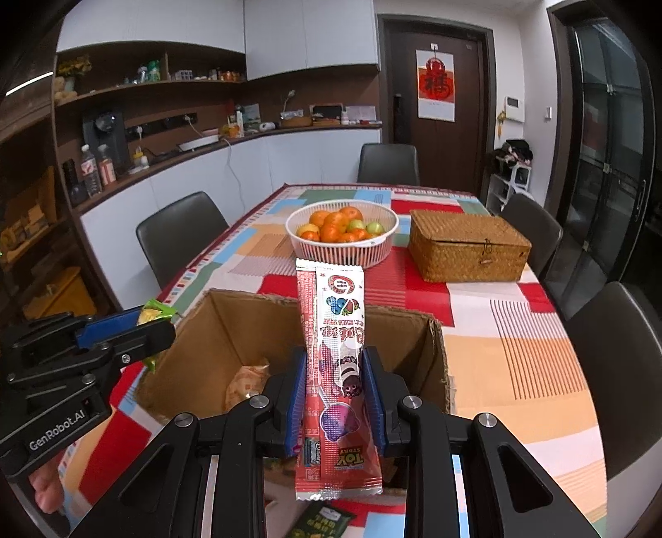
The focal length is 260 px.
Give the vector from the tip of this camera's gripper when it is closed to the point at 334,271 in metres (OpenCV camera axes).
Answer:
(-0.001, -0.044, 0.013)

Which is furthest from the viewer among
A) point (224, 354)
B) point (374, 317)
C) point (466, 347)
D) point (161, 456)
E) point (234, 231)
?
point (234, 231)

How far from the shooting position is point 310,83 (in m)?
1.61

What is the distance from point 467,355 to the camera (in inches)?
13.18

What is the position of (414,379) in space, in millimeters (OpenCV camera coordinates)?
(84, 99, 246)

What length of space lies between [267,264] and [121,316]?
0.45 meters

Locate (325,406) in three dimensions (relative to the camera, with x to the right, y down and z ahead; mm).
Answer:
(-4, 55, 106)

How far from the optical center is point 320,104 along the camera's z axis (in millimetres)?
1714

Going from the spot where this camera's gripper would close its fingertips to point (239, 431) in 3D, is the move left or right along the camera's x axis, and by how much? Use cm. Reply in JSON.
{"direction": "left", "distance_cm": 3.0}

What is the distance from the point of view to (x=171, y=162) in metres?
0.93

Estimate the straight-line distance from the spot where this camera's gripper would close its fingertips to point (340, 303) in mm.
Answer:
27

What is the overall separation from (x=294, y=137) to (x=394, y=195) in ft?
4.04

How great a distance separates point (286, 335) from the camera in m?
0.26

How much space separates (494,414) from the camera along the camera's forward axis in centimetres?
25.4

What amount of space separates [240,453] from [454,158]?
98.01 inches

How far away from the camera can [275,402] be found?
0.264 feet

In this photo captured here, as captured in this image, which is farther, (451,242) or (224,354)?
(451,242)

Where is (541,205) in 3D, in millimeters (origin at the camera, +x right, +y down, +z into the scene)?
(1502, -580, 1327)

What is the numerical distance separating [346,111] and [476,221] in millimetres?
1740

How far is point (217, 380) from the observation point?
0.26m

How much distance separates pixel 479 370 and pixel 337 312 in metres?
0.30

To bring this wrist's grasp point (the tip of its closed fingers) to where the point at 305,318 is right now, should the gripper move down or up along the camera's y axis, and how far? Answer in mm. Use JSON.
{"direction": "up", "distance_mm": 20}

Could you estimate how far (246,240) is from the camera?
26.38 inches

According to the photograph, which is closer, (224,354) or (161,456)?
(161,456)

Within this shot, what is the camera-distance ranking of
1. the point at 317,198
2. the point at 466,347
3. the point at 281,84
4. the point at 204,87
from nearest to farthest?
the point at 466,347 → the point at 317,198 → the point at 204,87 → the point at 281,84

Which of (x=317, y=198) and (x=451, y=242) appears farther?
(x=317, y=198)

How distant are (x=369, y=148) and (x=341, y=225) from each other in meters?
1.18
